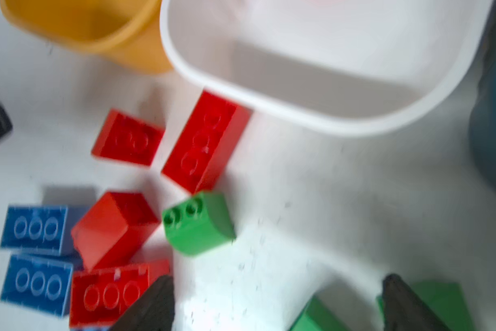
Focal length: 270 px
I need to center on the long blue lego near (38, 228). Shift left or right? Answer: Going by the photo, left.
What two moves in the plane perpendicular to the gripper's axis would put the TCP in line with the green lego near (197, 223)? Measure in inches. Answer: The alignment correction needed for the green lego near (197, 223) in the gripper's frame is 1.9 in left and 1.3 in down.
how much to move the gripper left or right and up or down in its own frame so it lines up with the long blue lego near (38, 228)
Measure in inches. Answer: To center the long blue lego near (38, 228) on the tool axis, the gripper moves 7.3 in left and 2.8 in down.
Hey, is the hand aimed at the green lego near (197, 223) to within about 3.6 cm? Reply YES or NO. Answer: NO.
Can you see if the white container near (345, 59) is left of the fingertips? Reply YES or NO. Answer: NO.
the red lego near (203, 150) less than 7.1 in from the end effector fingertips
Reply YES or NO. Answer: YES.
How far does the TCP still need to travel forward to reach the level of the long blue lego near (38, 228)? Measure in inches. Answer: 3.9 in forward.
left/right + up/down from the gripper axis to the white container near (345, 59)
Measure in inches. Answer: Move the gripper 1.9 in right and 1.7 in up.
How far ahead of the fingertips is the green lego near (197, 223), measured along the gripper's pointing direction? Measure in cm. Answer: 6.4 cm more.
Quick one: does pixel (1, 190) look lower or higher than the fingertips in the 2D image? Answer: In the 2D image, pixel (1, 190) appears higher than the fingertips.
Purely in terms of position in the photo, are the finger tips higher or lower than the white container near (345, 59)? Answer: In the photo, the finger tips appear lower than the white container near (345, 59).
